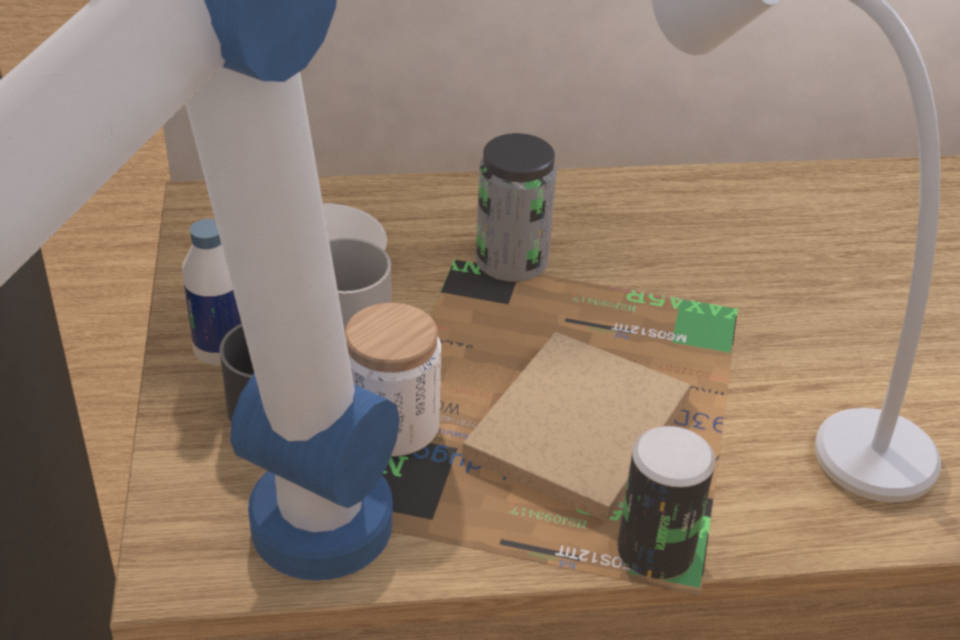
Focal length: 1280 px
The image puts the surface at (782, 627) at a depth of 83 in.
The image puts the surface at (543, 168) at a depth of 51 in.
The depth at the jar at pixel (399, 367) is 43 in.
In camera coordinates, the can at pixel (665, 502) has a depth of 40 in.
